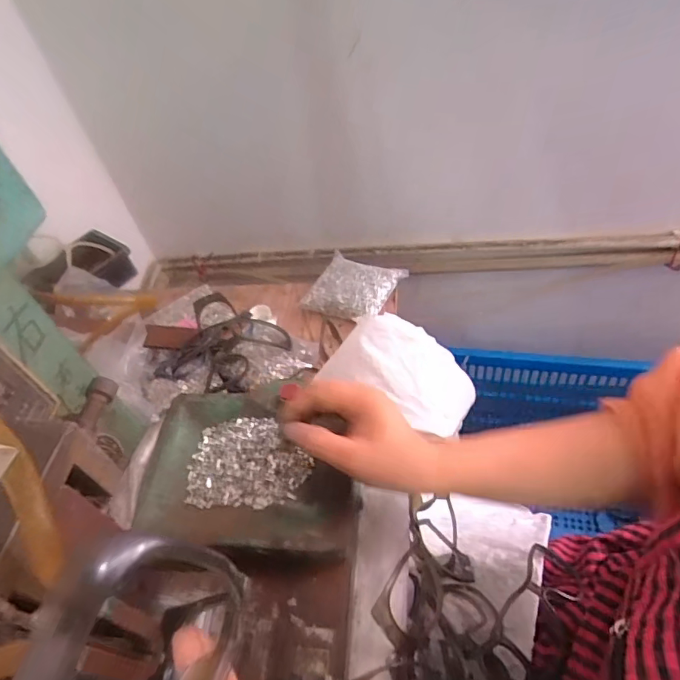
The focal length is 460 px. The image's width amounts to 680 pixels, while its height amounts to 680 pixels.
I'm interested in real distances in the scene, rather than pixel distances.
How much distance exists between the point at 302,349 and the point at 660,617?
48.1cm

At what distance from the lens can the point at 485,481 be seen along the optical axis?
394mm

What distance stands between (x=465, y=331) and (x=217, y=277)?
0.812 m

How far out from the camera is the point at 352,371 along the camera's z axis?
1.698 ft

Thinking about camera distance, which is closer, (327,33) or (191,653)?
(191,653)

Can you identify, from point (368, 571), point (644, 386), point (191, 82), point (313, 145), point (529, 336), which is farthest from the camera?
point (529, 336)

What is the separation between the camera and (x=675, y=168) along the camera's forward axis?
1.084 m

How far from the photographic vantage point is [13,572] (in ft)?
0.511

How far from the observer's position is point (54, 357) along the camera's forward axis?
357mm

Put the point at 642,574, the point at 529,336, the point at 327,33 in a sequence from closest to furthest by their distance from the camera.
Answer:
the point at 642,574 → the point at 327,33 → the point at 529,336

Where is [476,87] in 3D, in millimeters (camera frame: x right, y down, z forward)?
(193, -358, 658)

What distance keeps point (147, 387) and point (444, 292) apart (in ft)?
2.958

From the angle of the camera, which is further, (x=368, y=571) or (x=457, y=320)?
(x=457, y=320)

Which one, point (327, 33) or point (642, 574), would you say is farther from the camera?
point (327, 33)

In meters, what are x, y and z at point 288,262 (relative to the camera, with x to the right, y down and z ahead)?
(-0.161, -0.244, 1.456)

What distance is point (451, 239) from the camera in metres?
1.409

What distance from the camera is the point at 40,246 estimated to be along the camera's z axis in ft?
2.726

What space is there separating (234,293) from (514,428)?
0.536m

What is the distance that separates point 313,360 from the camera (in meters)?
0.638

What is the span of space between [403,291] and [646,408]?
0.950m

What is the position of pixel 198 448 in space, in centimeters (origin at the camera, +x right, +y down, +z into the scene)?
(-14.5, 11.2, 47.7)

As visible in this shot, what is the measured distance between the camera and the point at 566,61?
66.5cm

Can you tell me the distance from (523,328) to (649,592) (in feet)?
3.916
